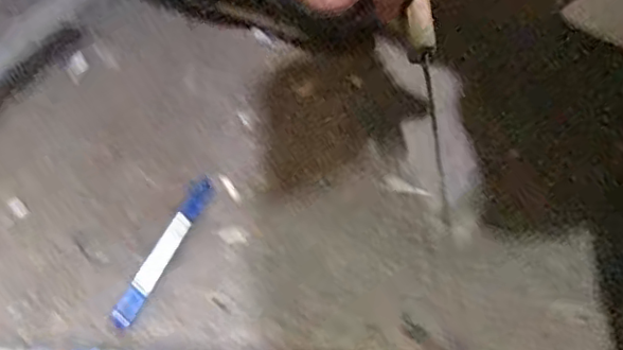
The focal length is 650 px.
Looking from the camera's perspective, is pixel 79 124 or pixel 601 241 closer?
pixel 601 241

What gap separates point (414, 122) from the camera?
56.1 cm

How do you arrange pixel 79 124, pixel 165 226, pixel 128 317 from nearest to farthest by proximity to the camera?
pixel 128 317
pixel 165 226
pixel 79 124

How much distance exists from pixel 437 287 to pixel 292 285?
101 millimetres

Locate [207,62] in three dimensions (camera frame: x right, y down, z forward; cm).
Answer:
(-9.8, -10.6, 61.4)

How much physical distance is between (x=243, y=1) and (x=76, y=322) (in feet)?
1.12

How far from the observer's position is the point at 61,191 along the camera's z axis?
51.5 centimetres

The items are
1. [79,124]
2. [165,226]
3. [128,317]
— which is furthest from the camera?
[79,124]

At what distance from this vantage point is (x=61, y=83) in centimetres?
58.6

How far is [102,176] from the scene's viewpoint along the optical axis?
0.53 meters

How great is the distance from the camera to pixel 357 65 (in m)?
0.61

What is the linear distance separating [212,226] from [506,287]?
216 mm

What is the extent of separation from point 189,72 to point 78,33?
4.26 inches

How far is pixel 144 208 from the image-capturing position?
1.663 feet

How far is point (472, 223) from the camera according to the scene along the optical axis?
0.50 meters

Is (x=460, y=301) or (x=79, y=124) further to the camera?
(x=79, y=124)

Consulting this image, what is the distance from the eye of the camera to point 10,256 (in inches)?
18.33

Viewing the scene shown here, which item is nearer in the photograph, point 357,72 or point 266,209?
point 266,209

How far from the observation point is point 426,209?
0.50 m

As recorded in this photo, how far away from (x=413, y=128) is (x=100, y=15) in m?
0.32

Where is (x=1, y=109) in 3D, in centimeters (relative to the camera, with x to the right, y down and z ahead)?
(-26.0, -5.5, 55.0)

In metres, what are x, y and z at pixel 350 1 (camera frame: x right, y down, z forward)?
(0.037, -0.165, 0.623)

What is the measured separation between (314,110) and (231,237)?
15.6 cm
